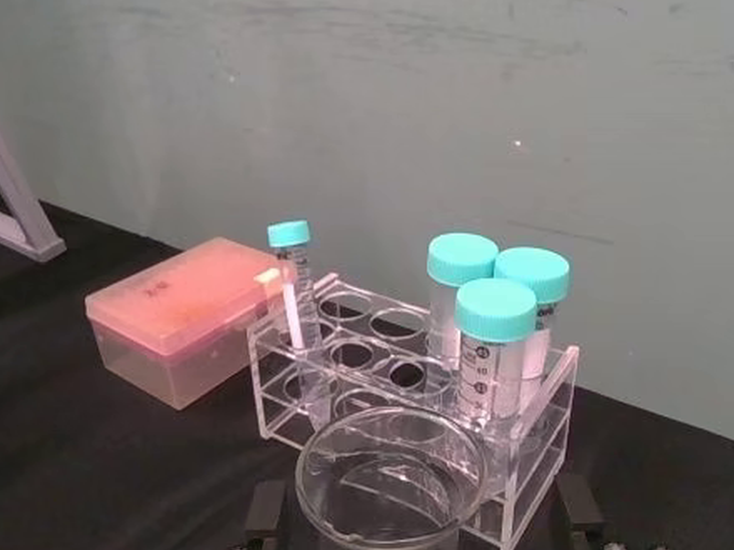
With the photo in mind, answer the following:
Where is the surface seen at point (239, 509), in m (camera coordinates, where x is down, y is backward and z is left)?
(0.120, -0.339, 0.065)

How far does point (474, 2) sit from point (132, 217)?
28.56 inches

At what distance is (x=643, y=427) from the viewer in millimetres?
373

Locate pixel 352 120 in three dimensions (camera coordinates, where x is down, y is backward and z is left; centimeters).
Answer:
(-18.2, -77.1, 1.7)

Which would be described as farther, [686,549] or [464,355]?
[686,549]

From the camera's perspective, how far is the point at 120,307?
41.3cm

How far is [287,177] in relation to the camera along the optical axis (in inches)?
34.28

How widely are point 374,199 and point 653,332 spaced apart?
13.69 inches

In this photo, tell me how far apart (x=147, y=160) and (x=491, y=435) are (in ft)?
2.876

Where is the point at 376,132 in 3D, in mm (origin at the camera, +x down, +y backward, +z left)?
(-165, -758, -11)

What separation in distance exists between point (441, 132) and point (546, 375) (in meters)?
0.437

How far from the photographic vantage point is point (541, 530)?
1.057 feet

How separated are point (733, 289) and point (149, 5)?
79.1 centimetres

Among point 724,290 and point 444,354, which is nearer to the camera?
point 444,354

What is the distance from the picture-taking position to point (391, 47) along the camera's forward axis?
702mm

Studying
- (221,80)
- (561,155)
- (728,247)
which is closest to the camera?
(728,247)

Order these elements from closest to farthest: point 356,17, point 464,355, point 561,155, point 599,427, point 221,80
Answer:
point 464,355, point 599,427, point 561,155, point 356,17, point 221,80

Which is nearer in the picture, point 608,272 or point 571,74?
point 571,74

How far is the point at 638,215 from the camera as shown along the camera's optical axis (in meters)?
0.626

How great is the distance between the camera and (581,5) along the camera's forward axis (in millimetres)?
576

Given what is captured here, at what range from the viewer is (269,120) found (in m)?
0.847

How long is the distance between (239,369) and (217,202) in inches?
22.99

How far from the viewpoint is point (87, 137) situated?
1095 mm
